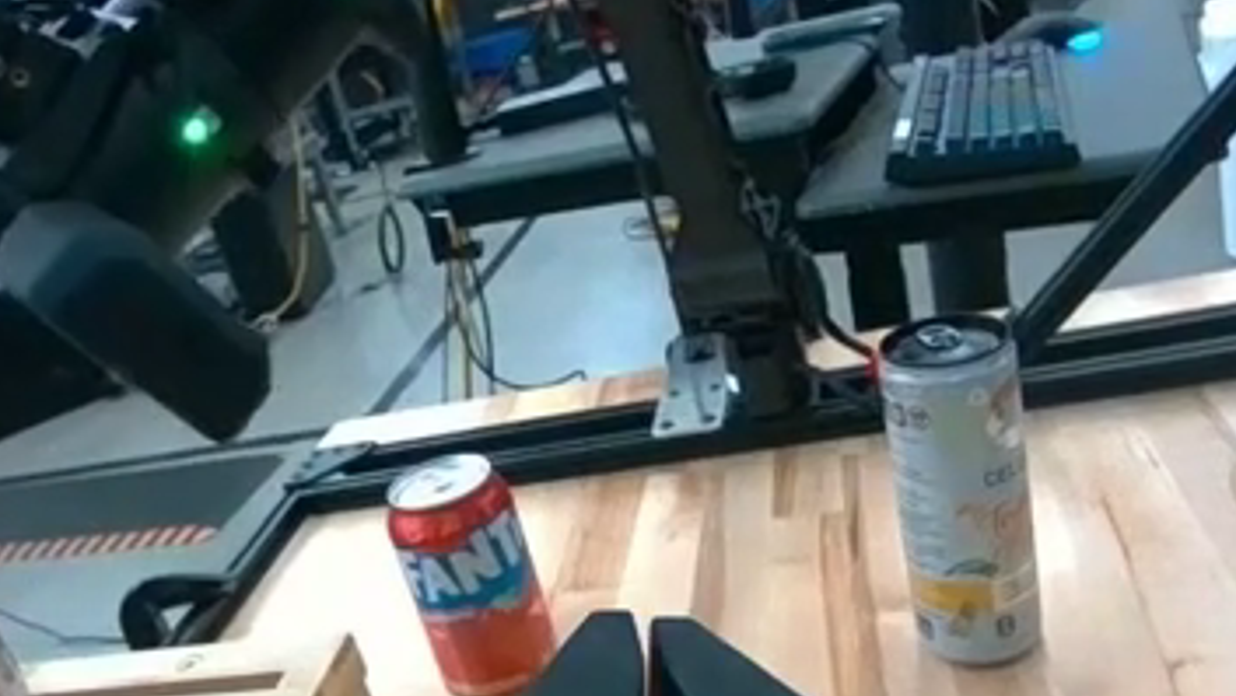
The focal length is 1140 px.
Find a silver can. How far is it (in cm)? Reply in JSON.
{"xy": [943, 354], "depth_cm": 47.5}
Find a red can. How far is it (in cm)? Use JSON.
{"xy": [453, 522], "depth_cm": 55.0}
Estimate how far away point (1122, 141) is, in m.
0.994
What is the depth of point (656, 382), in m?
0.932
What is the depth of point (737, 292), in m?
0.719
